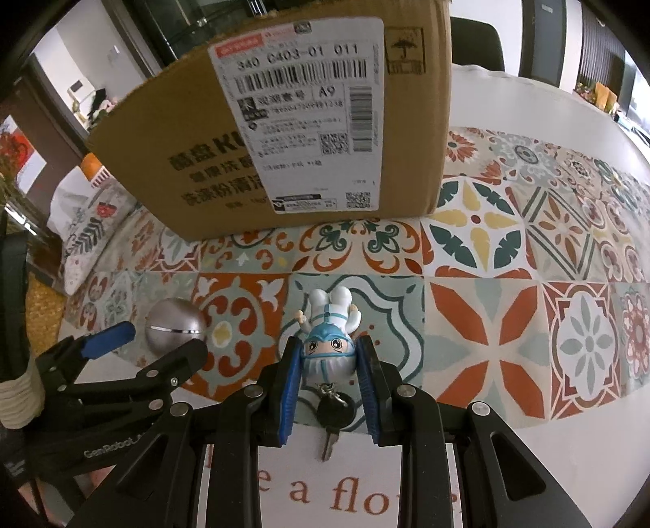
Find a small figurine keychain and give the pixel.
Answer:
(328,340)

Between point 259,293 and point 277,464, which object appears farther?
point 259,293

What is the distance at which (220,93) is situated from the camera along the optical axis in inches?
3.48

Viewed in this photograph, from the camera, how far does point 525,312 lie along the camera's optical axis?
0.129m

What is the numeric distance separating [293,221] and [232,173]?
64 millimetres

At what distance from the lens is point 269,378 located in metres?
0.088

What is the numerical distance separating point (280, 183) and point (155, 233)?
21.1 cm

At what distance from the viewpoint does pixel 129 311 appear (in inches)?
8.38

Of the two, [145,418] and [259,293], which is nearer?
[145,418]

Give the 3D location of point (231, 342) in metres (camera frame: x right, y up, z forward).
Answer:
(-0.070, -0.045, 0.168)

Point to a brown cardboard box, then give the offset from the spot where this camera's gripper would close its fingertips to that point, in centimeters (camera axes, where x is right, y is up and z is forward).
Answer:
(308,134), offset (-1.2, 11.3, -1.3)

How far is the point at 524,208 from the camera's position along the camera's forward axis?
0.159 metres

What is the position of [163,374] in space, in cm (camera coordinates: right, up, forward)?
(-8.3, -4.8, 10.0)

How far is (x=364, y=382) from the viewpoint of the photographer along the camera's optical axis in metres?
0.090

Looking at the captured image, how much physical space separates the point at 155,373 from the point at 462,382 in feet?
0.549

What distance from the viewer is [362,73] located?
0.081 meters

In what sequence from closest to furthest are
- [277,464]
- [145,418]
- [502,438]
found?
[502,438]
[145,418]
[277,464]

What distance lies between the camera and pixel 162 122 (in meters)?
0.097

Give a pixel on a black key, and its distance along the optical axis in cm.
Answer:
(333,423), 12.9 cm

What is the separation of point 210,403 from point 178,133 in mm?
180
